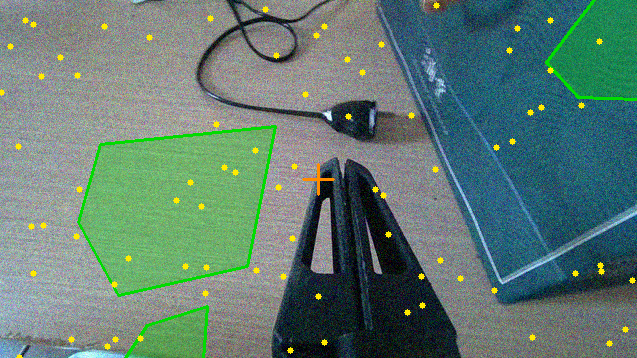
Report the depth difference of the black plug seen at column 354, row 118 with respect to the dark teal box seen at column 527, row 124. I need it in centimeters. approximately 9.1 cm
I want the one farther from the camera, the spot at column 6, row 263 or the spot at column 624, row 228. the spot at column 6, row 263
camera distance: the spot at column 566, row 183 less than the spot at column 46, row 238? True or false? true
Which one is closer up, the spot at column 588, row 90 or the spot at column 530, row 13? the spot at column 588, row 90
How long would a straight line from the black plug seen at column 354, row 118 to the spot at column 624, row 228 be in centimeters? approximately 16.9 cm
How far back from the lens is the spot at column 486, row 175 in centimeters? approximately 20.1 cm
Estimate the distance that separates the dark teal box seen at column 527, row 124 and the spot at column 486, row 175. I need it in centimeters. approximately 4.5 cm
